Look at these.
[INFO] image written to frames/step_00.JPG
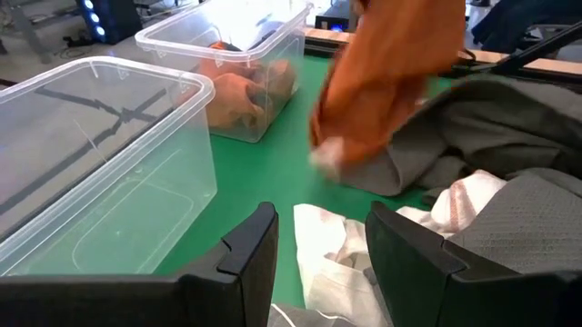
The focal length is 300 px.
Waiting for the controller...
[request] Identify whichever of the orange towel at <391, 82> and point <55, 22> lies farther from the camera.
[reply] point <55, 22>
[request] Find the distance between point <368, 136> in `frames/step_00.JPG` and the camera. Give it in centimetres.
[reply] 37.1 cm
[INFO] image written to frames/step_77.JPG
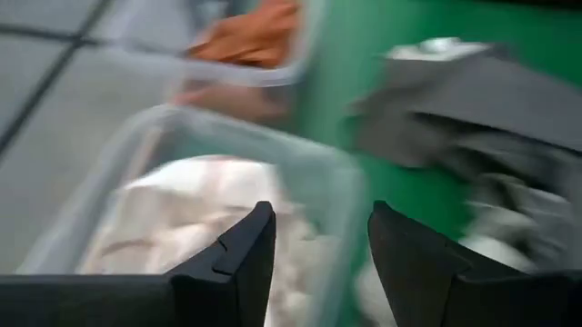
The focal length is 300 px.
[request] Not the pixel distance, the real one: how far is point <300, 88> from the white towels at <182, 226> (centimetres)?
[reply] 27.7 cm
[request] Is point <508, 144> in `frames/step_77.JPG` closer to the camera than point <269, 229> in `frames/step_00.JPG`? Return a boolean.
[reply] false
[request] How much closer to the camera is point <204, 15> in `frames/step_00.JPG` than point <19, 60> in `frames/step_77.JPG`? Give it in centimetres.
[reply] 119.5 cm
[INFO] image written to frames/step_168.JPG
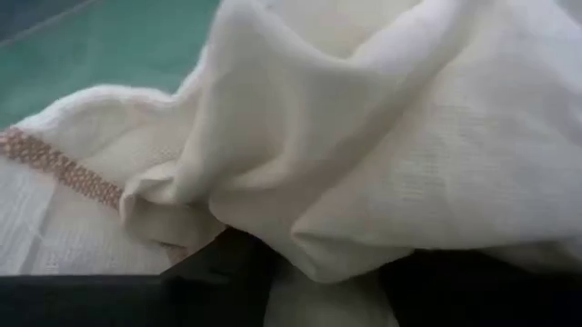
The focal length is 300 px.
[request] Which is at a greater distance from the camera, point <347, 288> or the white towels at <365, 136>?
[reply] point <347, 288>
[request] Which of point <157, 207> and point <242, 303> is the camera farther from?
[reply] point <157, 207>
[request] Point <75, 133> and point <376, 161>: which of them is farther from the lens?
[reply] point <75, 133>
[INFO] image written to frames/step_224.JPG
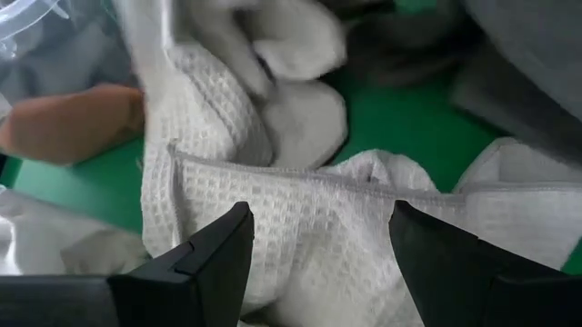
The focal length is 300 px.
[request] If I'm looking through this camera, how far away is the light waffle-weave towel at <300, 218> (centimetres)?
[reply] 15.1 cm
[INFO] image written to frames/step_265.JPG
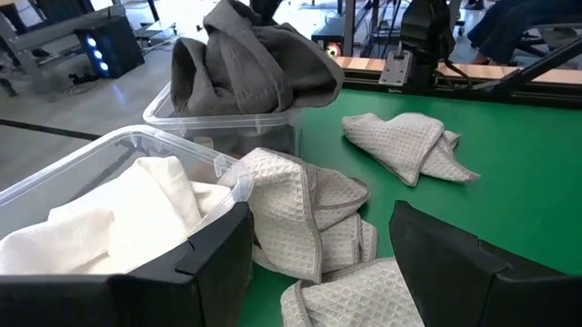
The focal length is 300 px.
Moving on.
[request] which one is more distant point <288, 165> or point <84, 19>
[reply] point <84, 19>
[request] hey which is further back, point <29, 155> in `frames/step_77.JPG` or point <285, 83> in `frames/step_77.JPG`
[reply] point <29, 155> in `frames/step_77.JPG`
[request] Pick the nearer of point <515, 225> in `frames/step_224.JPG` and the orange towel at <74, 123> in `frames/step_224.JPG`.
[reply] point <515, 225> in `frames/step_224.JPG`
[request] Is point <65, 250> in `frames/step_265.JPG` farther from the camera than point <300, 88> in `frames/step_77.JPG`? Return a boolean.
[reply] false
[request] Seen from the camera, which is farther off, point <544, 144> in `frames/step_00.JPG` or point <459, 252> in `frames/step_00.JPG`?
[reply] point <544, 144> in `frames/step_00.JPG`
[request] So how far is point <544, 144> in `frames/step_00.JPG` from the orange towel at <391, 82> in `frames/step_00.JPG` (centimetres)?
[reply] 15.5 cm
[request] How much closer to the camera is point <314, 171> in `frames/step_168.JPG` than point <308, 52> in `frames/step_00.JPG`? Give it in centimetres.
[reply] 65.6 cm
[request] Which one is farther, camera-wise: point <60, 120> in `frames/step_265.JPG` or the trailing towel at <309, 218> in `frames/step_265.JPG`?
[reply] point <60, 120> in `frames/step_265.JPG`
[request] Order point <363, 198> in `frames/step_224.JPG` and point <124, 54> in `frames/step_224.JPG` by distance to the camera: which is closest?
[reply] point <363, 198> in `frames/step_224.JPG`
